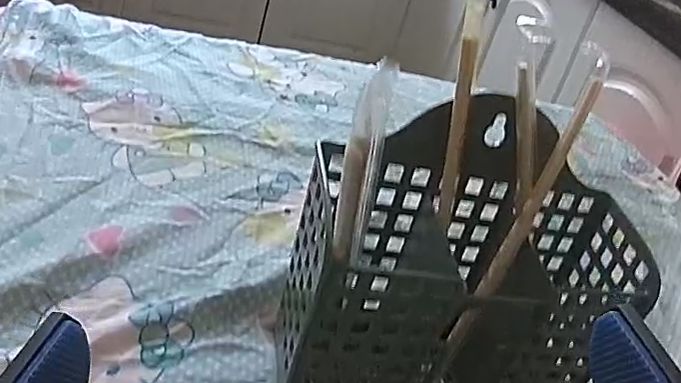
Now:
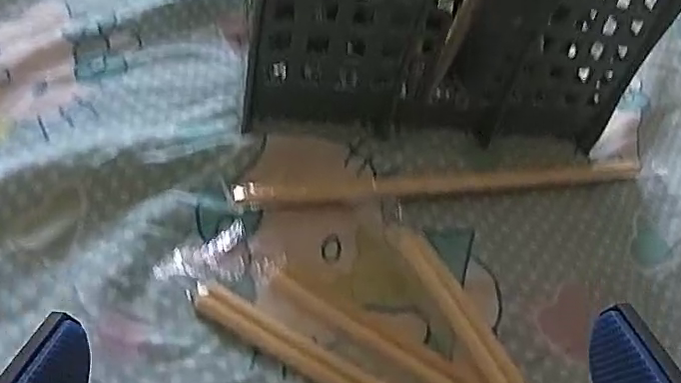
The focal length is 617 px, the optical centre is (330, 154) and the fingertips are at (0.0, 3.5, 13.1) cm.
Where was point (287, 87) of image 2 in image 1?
out of view
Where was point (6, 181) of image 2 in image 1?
out of view
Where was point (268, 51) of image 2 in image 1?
[303, 369]
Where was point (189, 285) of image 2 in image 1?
out of view
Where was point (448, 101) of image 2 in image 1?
out of view
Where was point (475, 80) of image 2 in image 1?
[467, 380]
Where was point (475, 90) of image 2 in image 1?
out of view
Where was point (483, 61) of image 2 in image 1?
[474, 368]
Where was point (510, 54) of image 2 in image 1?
[494, 367]
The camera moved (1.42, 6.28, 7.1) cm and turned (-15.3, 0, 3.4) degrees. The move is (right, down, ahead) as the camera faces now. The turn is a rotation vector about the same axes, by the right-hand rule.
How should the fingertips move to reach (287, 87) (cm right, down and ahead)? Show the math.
In image 1: out of view, so can't triangulate
Depth ~ 23.9 cm
Right of the camera = (x - centre x) * depth / focal length = (287 - 330) * 23.9 / 617 = -1.7 cm
Down from the camera = (y - centre y) * depth / focal length = (87 - 154) * 23.9 / 617 = -2.6 cm
From the fingertips = (right, down, depth) - fingertips = (-1.7, -2.6, 23.9) - (0.0, 3.5, 13.1) = (-1.7, -6.1, 10.8) cm
Would closing now pinch that exact spot? no
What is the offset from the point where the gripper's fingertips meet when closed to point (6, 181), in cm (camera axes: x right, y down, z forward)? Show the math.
In image 1: out of view, so can't triangulate
Depth ~ 19.0 cm
Right of the camera ~ -11.1 cm
Down from the camera ~ 0.9 cm
From the fingertips = (right, down, depth) - fingertips = (-11.1, 0.9, 19.0) - (0.0, 3.5, 13.1) = (-11.1, -2.6, 5.9) cm
Would closing now pinch that exact spot? no
